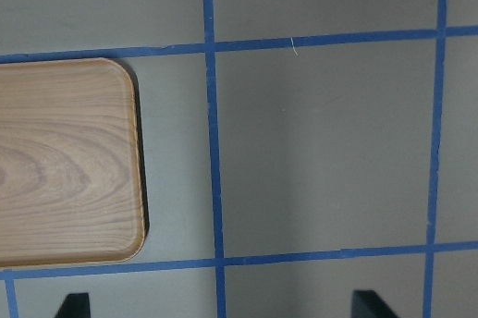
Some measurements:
Operator: How much reach is still needed along the approach axis to get level with the tray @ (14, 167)?
A: 305 mm
B: 209 mm
Robot: A
Operator: Q: in the gripper's own frame, how should the end effector translate to align with the tray?
A: 197 mm left, 4 mm up
B: 197 mm right, 4 mm up
Robot: A
